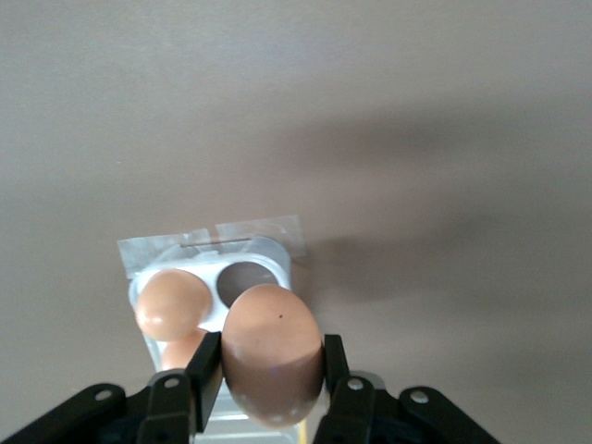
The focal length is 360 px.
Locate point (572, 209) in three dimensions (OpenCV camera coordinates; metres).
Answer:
(0.175, -0.009, 0.226)

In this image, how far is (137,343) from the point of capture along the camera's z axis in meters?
0.282

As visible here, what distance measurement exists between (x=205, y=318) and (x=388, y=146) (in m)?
0.156

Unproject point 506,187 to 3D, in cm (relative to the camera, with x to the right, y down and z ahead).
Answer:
(13.1, -2.3, 22.4)

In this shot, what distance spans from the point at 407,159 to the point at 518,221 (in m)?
0.085

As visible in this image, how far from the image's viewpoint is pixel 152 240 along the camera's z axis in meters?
0.249

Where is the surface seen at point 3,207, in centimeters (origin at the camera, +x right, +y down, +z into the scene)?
(-20.6, -1.1, 24.7)

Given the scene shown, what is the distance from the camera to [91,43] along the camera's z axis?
0.207 m

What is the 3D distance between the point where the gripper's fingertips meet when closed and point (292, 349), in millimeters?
28

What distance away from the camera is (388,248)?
242 mm

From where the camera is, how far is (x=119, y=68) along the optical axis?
0.211 meters

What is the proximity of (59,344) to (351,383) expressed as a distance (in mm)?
276

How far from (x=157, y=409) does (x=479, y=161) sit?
0.213m

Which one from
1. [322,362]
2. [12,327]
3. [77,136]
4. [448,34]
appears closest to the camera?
[322,362]

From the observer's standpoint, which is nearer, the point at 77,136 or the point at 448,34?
the point at 448,34

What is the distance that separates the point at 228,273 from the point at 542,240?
0.676ft

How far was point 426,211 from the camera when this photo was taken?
232 millimetres

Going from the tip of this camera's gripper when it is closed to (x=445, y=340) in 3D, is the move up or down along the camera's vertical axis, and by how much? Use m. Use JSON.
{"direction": "down", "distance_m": 0.028}

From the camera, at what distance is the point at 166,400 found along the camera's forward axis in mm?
108

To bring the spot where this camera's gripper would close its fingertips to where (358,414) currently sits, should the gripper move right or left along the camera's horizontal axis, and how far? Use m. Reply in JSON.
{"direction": "right", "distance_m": 0.028}

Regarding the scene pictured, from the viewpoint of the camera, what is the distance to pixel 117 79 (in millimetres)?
213

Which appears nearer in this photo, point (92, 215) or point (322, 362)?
point (322, 362)

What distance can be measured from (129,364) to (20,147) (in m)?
0.181

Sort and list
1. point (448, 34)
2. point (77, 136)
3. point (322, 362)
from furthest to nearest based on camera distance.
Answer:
point (77, 136) → point (448, 34) → point (322, 362)

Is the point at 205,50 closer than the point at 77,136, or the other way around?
the point at 205,50

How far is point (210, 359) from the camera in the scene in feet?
0.447

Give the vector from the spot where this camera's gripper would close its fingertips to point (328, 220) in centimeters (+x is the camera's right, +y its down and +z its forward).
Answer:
(3.1, -6.2, 7.4)
